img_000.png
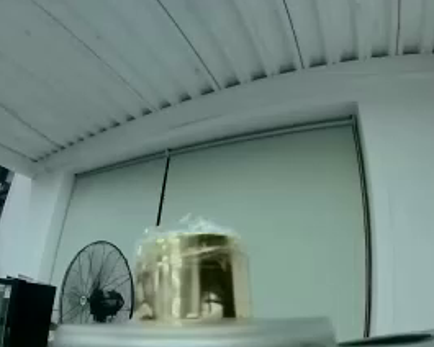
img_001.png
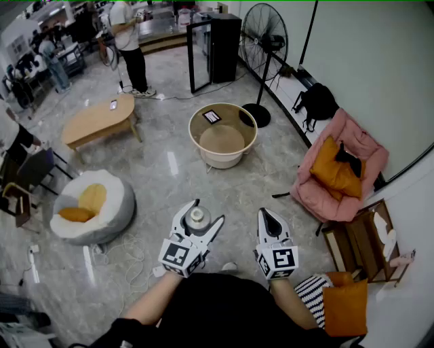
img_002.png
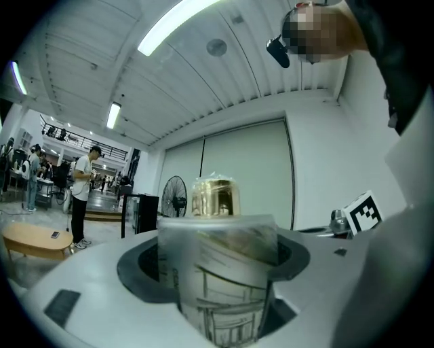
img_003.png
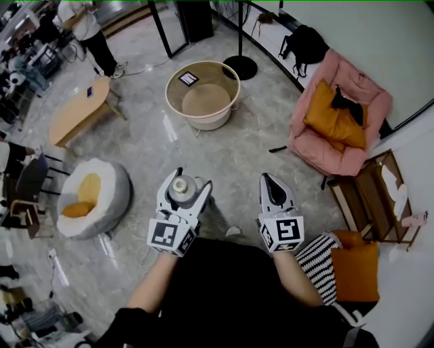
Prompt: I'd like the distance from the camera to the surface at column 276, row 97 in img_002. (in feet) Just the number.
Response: 4.5

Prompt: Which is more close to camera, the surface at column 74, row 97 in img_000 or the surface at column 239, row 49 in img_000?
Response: surface at column 239, row 49 in img_000

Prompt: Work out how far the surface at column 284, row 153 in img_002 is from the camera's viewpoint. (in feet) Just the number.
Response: 4.6

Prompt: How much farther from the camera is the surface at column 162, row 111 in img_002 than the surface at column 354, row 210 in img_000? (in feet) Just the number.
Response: 1.3

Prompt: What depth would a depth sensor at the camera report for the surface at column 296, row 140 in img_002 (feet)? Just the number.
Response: 3.8

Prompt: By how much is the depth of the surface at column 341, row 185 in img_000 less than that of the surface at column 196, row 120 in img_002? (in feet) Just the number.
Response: 2.0

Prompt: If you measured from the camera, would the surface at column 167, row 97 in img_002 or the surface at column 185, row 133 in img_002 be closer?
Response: surface at column 167, row 97 in img_002

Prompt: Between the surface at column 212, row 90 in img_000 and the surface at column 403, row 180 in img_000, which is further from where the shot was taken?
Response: surface at column 212, row 90 in img_000

